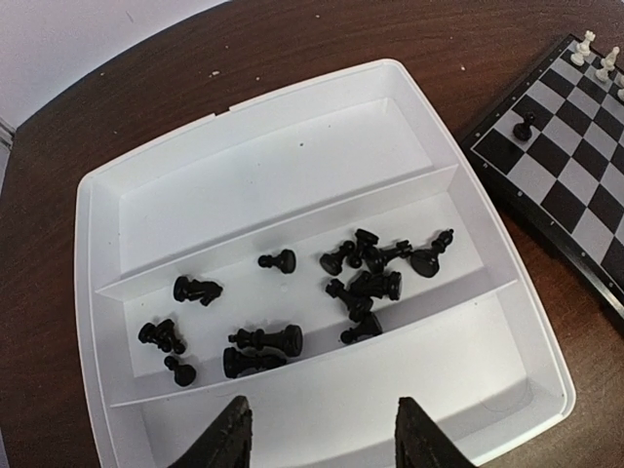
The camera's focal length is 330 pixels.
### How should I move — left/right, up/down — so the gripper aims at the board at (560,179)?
right by 176 mm; up by 48 mm

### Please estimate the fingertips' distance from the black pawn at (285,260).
121 mm

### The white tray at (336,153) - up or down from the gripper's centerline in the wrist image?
up

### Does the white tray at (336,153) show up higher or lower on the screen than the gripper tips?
higher

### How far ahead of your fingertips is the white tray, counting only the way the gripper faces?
186 mm

